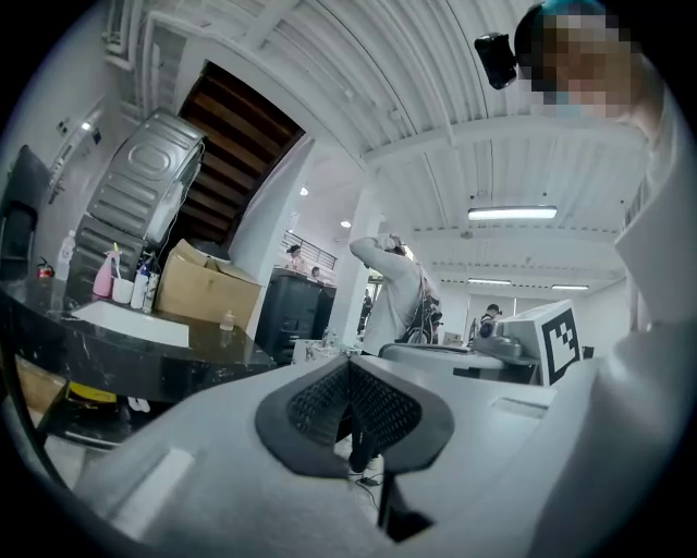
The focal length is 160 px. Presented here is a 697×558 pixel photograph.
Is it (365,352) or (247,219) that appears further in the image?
(247,219)

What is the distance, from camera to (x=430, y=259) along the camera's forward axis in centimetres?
447.3

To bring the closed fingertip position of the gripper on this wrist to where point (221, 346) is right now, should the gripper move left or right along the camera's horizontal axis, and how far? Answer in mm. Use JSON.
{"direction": "left", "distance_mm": 495}

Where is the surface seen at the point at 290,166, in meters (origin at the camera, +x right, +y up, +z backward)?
(-0.689, 1.308, -1.688)

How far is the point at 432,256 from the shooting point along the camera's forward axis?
13.900ft

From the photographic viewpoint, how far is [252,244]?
1530 mm

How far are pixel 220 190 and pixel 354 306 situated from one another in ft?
7.57

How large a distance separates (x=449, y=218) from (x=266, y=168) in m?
2.99

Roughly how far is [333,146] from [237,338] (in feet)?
6.37

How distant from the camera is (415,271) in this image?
946 millimetres

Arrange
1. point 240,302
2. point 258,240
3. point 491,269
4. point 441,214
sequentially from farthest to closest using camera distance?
point 491,269 → point 441,214 → point 258,240 → point 240,302

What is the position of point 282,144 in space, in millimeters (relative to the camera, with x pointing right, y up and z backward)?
(-788, 1586, -1591)

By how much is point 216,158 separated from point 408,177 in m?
2.53

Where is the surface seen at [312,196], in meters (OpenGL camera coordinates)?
(-0.701, 1.540, -2.978)

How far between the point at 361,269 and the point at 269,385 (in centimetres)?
169.7

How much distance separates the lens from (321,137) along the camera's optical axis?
142.8 centimetres

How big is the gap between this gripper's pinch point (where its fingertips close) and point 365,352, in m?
0.92

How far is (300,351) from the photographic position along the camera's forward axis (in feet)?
3.60

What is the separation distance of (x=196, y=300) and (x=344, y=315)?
1268 millimetres

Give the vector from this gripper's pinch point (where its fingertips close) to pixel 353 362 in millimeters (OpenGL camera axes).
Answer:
(-4, -4, 9)

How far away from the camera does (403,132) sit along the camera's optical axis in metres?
1.40

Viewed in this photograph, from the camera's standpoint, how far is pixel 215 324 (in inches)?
28.41

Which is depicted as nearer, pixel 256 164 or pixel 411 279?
pixel 411 279

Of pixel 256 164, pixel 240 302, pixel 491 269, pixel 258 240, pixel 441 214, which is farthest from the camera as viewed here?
pixel 491 269

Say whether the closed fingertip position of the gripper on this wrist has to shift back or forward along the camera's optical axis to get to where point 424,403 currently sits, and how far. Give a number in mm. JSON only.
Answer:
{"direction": "back", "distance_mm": 60}

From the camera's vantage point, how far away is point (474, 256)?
11.729 feet

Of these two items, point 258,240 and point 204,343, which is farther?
point 258,240
